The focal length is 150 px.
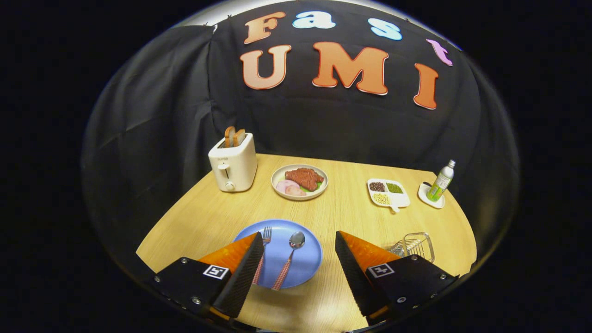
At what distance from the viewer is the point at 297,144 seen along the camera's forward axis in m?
0.817

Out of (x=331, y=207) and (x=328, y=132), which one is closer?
(x=331, y=207)

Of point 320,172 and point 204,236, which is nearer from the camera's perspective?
point 204,236

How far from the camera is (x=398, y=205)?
414mm

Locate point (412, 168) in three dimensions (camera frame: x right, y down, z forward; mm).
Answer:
(653, -27, 703)

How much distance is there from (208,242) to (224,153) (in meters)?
0.294

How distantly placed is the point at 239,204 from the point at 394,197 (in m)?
0.515

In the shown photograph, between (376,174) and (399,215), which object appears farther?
(376,174)

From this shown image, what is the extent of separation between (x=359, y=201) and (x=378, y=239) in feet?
0.548

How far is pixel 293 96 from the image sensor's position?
2.150 feet

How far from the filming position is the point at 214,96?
0.698 meters

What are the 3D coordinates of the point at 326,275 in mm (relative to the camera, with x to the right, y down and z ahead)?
(56, 255, 249)

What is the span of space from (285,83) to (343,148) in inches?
19.31

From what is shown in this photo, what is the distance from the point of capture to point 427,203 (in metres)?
0.402

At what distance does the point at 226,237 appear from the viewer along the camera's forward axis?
1.074 feet

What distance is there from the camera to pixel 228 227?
1.173 ft

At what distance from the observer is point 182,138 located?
679 millimetres
